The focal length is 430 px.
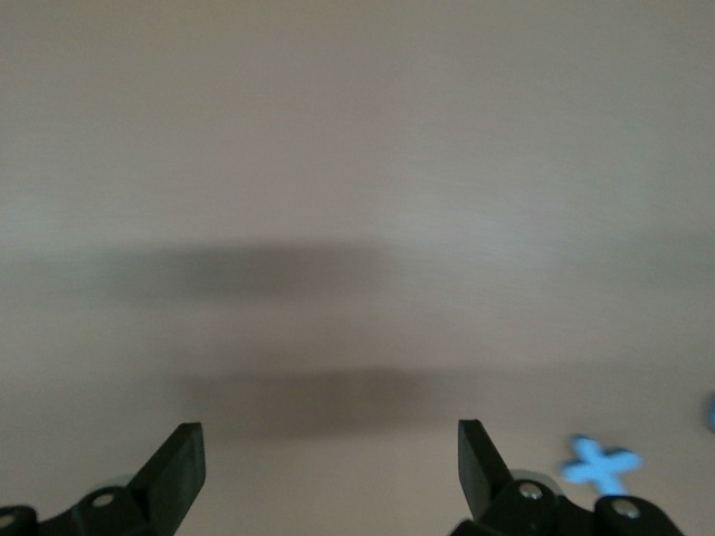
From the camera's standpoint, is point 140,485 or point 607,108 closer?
point 140,485

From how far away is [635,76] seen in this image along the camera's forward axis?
22.8 centimetres

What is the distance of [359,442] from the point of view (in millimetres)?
242

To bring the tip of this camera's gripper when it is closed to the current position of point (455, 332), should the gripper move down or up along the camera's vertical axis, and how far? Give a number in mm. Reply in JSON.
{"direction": "up", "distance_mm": 25}

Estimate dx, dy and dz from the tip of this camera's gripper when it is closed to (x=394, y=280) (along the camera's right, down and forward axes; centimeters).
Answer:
(3.0, -5.4, 7.4)

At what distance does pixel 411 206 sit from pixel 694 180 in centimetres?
15.2

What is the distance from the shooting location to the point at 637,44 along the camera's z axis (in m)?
0.227

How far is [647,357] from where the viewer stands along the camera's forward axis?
0.235 metres

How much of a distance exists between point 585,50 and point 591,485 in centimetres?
23.8

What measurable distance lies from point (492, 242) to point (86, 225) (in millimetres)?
227

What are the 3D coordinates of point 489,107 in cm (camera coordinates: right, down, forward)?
(7.0, -8.7, 23.2)

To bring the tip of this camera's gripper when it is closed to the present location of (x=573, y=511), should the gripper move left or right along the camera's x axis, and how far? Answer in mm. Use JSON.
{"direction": "right", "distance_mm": 62}

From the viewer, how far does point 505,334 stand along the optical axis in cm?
23.8

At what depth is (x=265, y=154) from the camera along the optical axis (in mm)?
237

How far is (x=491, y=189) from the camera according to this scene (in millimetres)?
234

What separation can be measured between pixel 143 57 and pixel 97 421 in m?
0.208

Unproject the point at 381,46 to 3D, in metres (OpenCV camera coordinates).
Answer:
(0.012, -0.121, 0.232)

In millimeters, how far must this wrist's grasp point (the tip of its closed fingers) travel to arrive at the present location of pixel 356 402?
79

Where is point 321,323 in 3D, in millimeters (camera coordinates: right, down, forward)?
(-22, 30, 240)

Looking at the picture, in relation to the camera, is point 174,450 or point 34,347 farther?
point 34,347

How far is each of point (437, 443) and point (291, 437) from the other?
8.2cm

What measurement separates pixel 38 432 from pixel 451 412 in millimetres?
238

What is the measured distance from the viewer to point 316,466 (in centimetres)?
24.3

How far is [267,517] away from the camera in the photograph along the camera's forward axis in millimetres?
245
